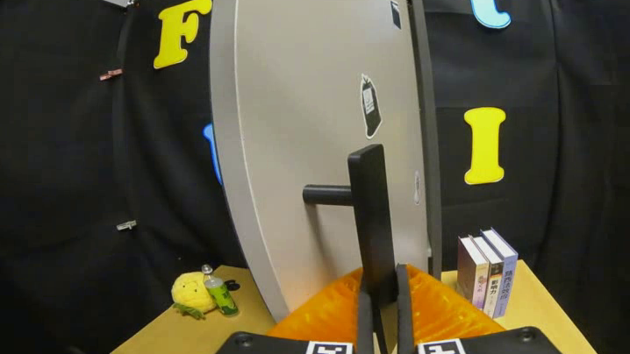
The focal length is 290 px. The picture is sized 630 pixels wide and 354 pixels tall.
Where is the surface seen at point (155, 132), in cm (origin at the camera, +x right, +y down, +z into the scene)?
(-58.9, -15.6, 91.8)

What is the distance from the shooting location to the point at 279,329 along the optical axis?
0.094 m

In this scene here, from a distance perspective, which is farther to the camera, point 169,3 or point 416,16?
point 169,3

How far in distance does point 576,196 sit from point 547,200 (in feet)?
0.391

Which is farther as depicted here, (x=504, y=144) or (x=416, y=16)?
(x=504, y=144)

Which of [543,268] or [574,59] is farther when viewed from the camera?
[543,268]

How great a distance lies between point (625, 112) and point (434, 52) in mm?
655

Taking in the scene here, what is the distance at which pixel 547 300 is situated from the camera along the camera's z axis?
1.530ft

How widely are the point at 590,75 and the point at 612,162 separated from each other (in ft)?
1.123

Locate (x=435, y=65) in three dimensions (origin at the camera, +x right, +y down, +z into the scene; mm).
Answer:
(361, -397, 767)

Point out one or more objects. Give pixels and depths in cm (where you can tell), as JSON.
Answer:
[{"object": "small green bottle", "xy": [218, 293], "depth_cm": 69.0}, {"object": "grey cabinet door", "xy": [308, 109]}, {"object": "wooden table", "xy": [177, 343]}, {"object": "shoe cabinet", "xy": [424, 109]}]

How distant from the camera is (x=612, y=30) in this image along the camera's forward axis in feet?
1.235

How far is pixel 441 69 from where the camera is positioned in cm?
76.7

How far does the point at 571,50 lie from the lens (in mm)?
597

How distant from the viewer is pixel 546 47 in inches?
26.27

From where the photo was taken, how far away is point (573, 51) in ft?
1.929

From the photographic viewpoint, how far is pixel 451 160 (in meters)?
0.831

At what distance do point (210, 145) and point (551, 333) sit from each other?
1.092 m
